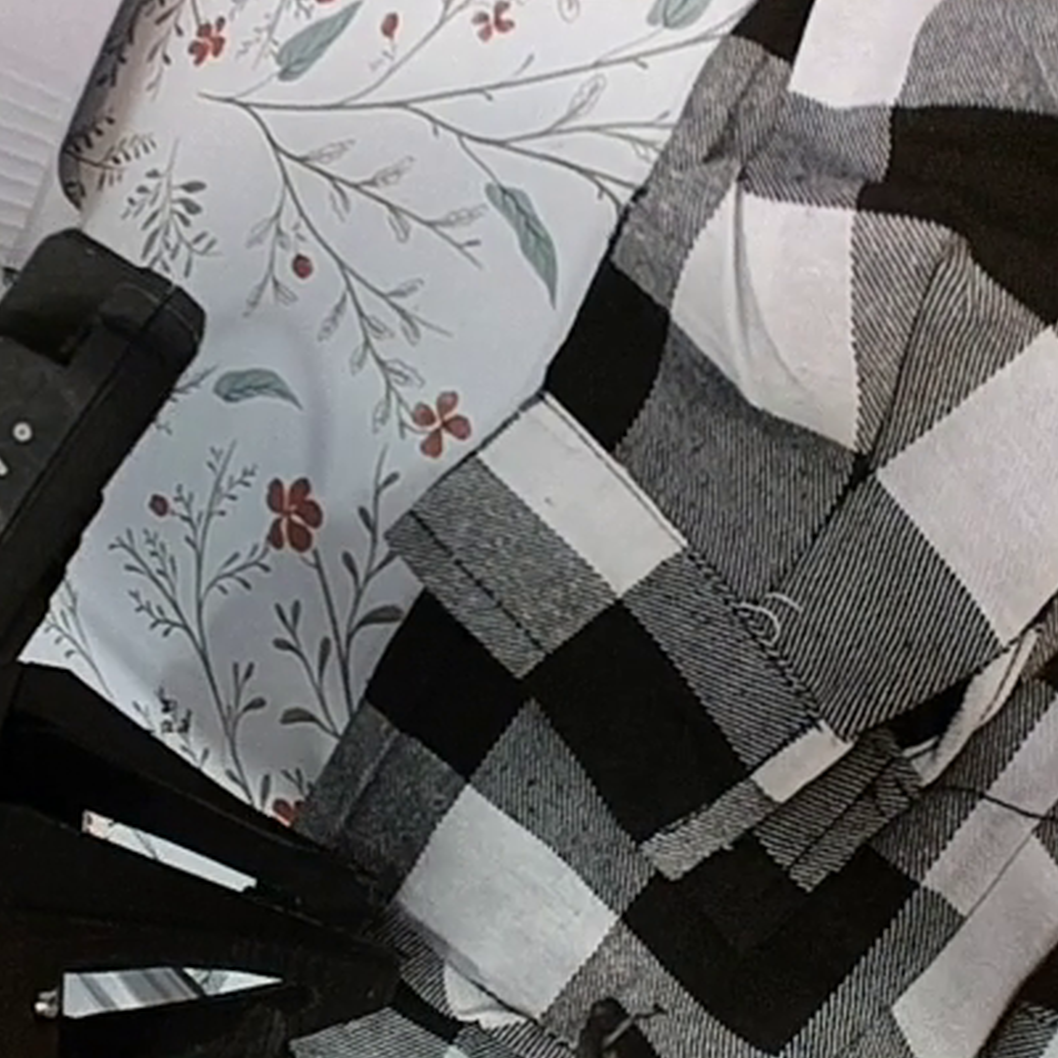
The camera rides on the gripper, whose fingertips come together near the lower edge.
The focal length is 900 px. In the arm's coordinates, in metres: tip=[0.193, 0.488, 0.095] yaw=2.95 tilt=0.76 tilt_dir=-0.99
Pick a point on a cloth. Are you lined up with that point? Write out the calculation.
Cloth: pixel (813, 715)
Going straight down, the gripper lands at: (649, 890)
Offset right in the image ≈ 0.030 m
Offset up in the image ≈ 0.032 m
Image right, in the arm's axes = (cos(yaw), sin(yaw)) = (cos(2.95), sin(2.95)) = (-0.982, 0.190)
Image up, in the arm's axes = (-sin(yaw), cos(yaw)) = (-0.190, -0.982)
Move = offset right × image right + offset up × image up = 0.030 × (-0.982, 0.190) + 0.032 × (-0.190, -0.982) = (-0.036, -0.026) m
New position = tip + move = (0.193, 0.488) + (-0.036, -0.026) = (0.157, 0.462) m
Length of the move = √((-0.036)² + (-0.026)²) = 0.044 m
Lined up (within 0.02 m)? 0.044 ≥ 0.02, so no
